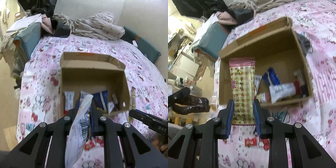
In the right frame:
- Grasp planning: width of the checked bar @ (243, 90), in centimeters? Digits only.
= 3.0
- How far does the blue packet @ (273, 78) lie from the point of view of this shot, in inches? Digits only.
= 9.8
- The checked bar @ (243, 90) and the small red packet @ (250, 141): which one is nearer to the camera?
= checked bar
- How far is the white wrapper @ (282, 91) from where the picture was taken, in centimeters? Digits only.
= 22.7
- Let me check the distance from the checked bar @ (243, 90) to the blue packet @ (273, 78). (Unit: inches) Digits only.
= 6.2
